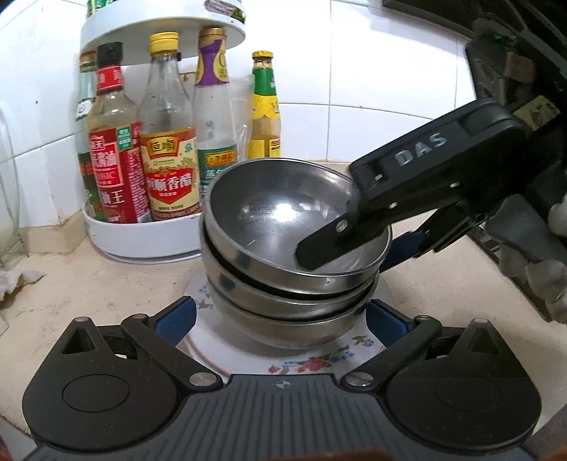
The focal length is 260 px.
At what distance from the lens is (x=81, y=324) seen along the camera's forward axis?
0.074 metres

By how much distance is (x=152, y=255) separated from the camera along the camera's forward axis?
0.936 feet

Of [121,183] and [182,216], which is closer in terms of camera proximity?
[121,183]

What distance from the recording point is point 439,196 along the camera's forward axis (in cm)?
10.4

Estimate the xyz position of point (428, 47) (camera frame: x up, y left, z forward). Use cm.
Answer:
(44.4, -33.7, 42.2)

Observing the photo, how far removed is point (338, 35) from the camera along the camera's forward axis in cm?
42.1

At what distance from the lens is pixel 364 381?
0.058m

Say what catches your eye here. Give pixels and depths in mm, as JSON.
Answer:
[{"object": "white floral plate", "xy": [312, 358], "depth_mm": 163}]

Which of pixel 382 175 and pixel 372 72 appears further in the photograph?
pixel 372 72

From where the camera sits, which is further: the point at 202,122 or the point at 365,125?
the point at 365,125

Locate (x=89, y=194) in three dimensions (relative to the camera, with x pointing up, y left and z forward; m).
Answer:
(0.061, 0.260, 0.284)

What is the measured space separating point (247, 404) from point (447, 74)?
2.353 ft

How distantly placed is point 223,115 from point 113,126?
0.131 meters

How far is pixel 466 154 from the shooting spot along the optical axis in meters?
0.079

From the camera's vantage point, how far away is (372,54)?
441 millimetres

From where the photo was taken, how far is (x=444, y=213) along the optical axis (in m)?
0.163

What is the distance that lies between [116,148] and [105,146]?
1.3cm

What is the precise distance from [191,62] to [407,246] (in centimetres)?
52.6
